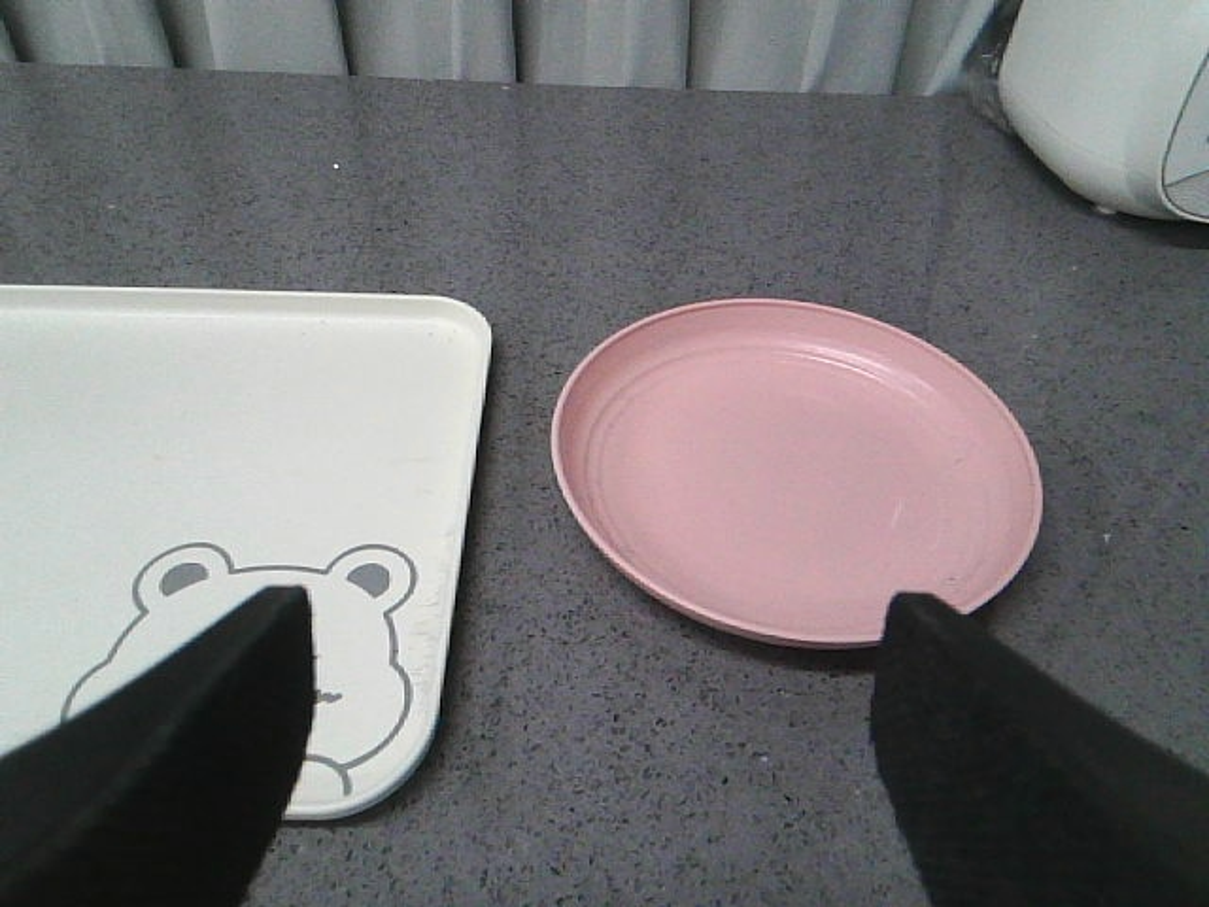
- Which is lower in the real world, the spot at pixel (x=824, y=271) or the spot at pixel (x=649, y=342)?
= spot at pixel (x=824, y=271)
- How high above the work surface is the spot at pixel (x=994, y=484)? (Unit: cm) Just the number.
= 2
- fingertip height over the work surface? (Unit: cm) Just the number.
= 19
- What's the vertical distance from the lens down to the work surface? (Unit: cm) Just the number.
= 30
